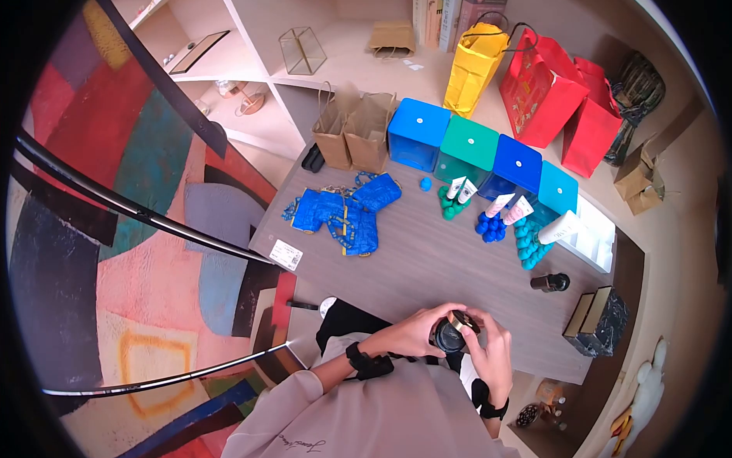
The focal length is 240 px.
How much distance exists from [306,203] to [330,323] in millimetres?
384

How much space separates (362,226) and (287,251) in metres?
0.197

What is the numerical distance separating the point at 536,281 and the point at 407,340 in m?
0.369

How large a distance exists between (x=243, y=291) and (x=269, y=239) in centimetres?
32.1

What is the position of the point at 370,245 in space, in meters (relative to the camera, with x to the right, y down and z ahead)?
(0.009, 0.036, 0.516)

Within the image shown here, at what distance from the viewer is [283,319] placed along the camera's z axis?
108.7 cm

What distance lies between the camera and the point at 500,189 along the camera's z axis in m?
0.540

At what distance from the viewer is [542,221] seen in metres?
0.484

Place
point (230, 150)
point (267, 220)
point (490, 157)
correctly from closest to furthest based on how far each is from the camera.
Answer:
point (490, 157)
point (267, 220)
point (230, 150)

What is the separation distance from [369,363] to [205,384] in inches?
21.36

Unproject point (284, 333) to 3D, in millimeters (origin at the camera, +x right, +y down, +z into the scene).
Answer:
(-427, 543, 1107)

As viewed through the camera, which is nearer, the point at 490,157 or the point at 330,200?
the point at 490,157

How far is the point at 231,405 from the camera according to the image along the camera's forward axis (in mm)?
491

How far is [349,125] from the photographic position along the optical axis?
1.552ft

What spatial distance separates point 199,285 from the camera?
1.734 ft

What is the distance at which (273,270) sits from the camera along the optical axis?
0.940 meters

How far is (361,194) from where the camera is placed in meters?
0.545

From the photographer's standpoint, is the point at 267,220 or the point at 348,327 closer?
the point at 267,220

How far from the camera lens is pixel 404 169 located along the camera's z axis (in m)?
0.580

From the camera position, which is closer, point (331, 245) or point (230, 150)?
point (331, 245)

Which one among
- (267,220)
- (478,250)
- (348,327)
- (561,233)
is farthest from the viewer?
(348,327)

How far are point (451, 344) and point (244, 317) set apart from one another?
0.723 m

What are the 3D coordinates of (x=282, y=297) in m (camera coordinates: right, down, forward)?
(-0.401, 0.325, 1.064)
